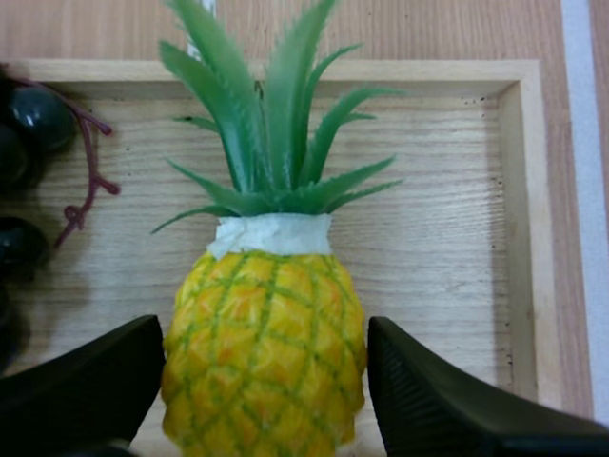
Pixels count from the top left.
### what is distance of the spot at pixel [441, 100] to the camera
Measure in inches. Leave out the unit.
5.8

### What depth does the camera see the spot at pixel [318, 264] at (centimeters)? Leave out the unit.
9.6

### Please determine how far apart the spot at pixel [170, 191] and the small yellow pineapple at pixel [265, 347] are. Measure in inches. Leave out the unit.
3.3

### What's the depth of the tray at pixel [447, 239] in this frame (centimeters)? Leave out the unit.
14.5

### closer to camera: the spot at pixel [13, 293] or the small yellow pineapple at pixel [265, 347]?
small yellow pineapple at pixel [265, 347]

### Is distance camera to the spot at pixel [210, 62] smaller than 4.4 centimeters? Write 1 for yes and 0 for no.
0

